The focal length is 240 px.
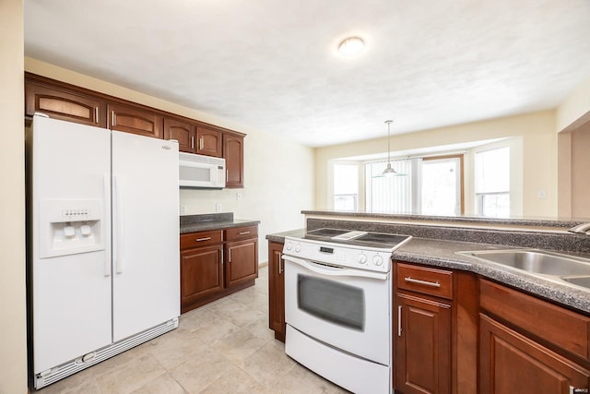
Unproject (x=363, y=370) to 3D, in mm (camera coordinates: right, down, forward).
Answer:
(413, 1043, 1436)

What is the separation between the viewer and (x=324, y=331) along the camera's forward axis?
5.24 ft

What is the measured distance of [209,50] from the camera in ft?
6.30

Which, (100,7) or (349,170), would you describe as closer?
(100,7)

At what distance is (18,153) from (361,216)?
230cm

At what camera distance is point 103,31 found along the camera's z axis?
1.69m

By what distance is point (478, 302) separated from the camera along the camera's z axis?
1.19 m

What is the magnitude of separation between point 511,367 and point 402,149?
4.04 metres

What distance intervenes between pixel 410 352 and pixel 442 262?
22.1 inches

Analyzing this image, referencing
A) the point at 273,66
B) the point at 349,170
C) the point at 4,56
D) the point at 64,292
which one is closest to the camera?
the point at 4,56

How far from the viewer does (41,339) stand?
1.52 m

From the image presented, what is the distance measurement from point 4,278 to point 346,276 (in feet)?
6.13

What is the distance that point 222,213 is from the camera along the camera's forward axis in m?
3.53

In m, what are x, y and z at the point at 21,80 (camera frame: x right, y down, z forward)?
(-1.54, -0.66, 1.35)

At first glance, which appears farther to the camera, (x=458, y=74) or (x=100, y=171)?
(x=458, y=74)

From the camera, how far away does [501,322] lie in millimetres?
1081

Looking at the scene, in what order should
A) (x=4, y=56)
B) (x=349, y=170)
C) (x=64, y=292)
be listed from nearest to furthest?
1. (x=4, y=56)
2. (x=64, y=292)
3. (x=349, y=170)

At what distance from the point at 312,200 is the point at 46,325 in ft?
15.4

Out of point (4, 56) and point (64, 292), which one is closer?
point (4, 56)

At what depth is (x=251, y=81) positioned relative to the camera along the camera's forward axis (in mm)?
2451

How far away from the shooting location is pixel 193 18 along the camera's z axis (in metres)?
1.58

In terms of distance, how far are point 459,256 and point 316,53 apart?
180cm

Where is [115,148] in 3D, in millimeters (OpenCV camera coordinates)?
(-1389, -378, 1847)
